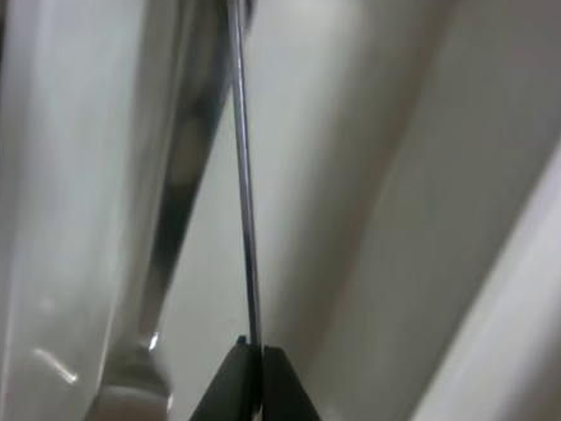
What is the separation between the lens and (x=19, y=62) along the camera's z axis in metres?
0.109

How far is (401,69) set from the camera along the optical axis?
11.8 centimetres

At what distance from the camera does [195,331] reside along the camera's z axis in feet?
0.462

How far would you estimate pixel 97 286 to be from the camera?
0.431 ft

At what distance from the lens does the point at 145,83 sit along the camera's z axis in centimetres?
11.3

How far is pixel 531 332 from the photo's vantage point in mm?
150

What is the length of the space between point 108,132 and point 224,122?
0.111 feet

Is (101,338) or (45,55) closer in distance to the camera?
(45,55)

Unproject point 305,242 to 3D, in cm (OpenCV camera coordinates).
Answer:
(0.8, 1.0, 13.4)

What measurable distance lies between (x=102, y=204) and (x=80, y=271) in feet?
0.081

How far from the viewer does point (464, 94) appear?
114 millimetres

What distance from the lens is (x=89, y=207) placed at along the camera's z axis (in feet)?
0.405

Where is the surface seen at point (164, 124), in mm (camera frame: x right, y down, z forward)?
(-34, -25, 117)

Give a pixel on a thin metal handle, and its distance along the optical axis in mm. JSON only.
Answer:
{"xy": [241, 178], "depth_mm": 125}

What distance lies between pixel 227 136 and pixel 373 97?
1.72 inches

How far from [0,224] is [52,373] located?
2.20 inches

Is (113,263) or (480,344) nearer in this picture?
(113,263)

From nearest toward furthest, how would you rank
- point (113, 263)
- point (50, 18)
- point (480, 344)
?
1. point (50, 18)
2. point (113, 263)
3. point (480, 344)
